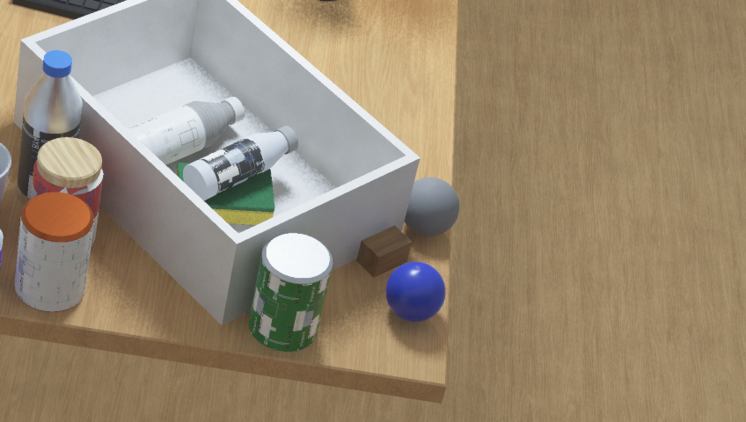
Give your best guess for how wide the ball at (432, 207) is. 0.06m
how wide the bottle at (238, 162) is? 0.04m
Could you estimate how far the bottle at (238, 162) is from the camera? 2.40m
